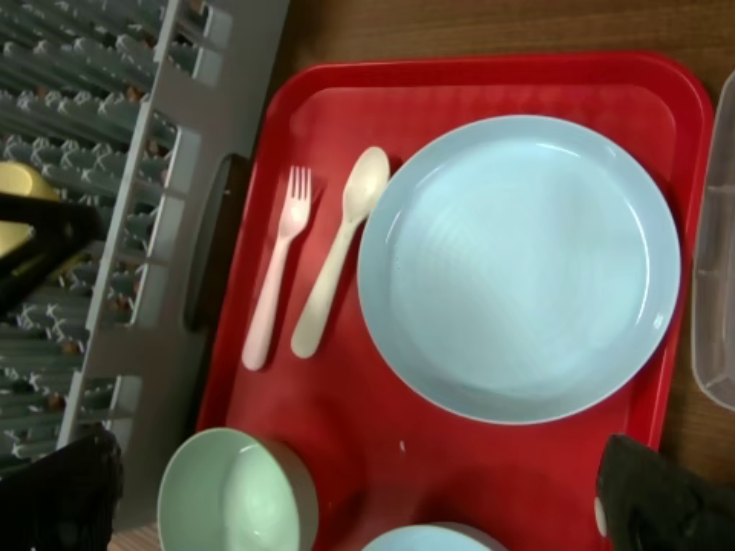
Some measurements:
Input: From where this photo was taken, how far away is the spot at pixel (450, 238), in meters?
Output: 0.325
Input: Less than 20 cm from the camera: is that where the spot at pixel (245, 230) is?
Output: No
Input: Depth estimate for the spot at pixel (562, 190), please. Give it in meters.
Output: 0.298
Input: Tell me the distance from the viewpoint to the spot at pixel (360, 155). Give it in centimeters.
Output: 36.7
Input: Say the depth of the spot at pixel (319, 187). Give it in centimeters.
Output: 37.8
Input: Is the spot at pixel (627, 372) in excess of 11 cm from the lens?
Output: Yes
